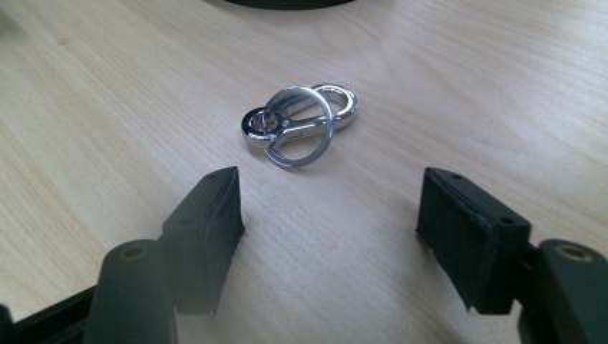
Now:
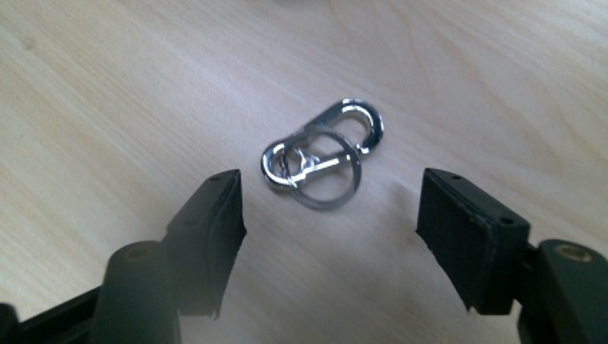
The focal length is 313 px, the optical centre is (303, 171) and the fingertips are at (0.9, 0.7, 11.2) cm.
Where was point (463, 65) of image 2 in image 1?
[429, 70]
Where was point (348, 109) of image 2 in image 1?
[325, 90]
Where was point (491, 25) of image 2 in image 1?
[449, 46]
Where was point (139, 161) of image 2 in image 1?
[131, 125]
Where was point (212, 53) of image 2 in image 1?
[214, 54]
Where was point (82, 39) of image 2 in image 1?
[108, 40]
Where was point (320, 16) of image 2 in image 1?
[307, 34]
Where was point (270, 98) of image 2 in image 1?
[258, 85]
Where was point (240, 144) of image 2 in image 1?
[226, 116]
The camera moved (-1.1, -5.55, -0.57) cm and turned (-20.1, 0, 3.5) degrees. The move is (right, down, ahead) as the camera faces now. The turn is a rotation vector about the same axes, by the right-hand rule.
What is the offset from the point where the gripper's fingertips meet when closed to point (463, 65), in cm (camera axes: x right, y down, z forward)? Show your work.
In image 1: (429, 70)
Lens distortion: small
Corrected for the turn = (429, 70) rotated by (20.1, 0, -3.5) degrees = (444, -83)
Disparity in y = -83 − 65 = -148 px
Pixels from centre = -83 − 171 = -254 px
Depth = (focal length × move down − pixels from centre × move ahead) ÷ disparity = (313 × (-5.55) − (-254) × (-0.57)) ÷ (-148) = (-1737.15 − 144.78) ÷ (-148) = -1881.93 ÷ (-148) = 12.7 cm
Right of the camera = (x − centre x) × depth ÷ focal length = (463 − 303) × 12.7 ÷ 313 = 6.5 cm
Down from the camera = (y − centre y) × depth ÷ focal length = (65 − 171) × 12.7 ÷ 313 = -4.3 cm
From the fingertips = (right, down, depth) − fingertips = (6.5, -4.3, 12.7) − (0.9, 0.7, 11.2) = (5.6, -5.0, 1.5) cm
Between the fingers? no
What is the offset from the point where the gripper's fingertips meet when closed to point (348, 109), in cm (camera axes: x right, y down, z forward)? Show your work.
In image 1: (325, 90)
Lens distortion: small
Corrected for the turn = (325, 90) rotated by (20.1, 0, -3.5) degrees = (319, -46)
Disparity in y = -46 − 109 = -155 px
Pixels from centre = -46 − 171 = -217 px
Depth = (focal length × move down − pixels from centre × move ahead) ÷ disparity = (313 × (-5.55) − (-217) × (-0.57)) ÷ (-155) = (-1737.15 − 123.69) ÷ (-155) = -1860.84 ÷ (-155) = 12.0 cm
Right of the camera = (x − centre x) × depth ÷ focal length = (348 − 303) × 12.0 ÷ 313 = 1.7 cm
Down from the camera = (y − centre y) × depth ÷ focal length = (109 − 171) × 12.0 ÷ 313 = -2.4 cm
From the fingertips = (right, down, depth) − fingertips = (1.7, -2.4, 12.0) − (0.9, 0.7, 11.2) = (0.8, -3.1, 0.8) cm
Between the fingers? no
